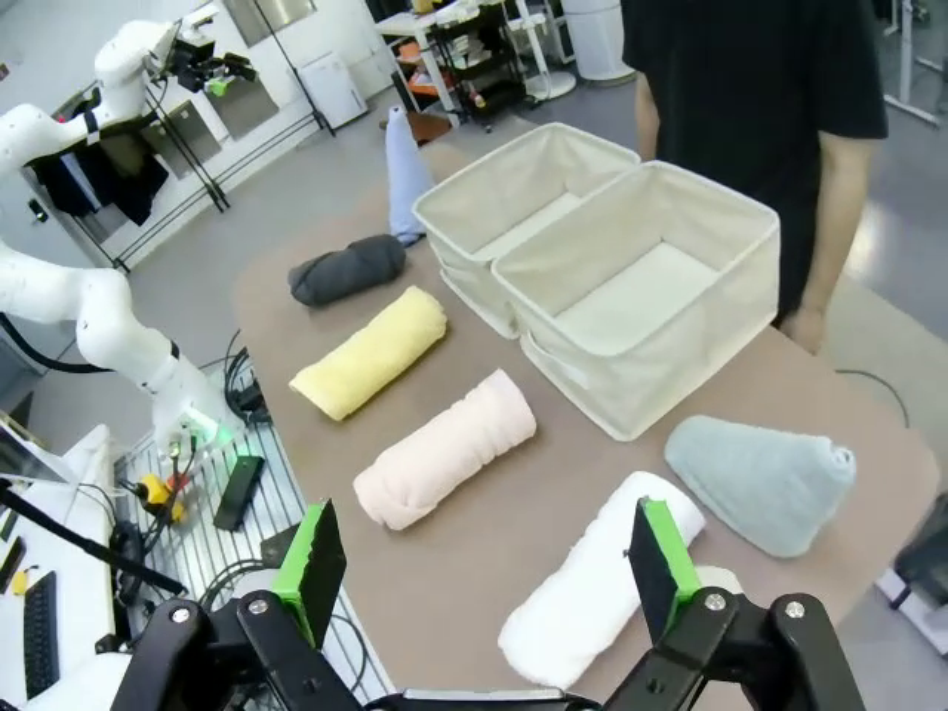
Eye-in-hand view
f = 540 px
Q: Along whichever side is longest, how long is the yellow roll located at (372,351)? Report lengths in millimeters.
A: About 218 mm
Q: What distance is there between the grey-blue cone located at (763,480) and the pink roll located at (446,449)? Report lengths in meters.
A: About 0.320 m
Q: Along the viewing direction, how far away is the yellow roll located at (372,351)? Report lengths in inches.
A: About 28.0 in
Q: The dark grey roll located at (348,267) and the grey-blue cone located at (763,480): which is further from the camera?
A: The dark grey roll
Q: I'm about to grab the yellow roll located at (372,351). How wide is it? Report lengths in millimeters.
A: About 84 mm
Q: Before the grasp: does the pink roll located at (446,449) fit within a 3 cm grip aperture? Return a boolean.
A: False
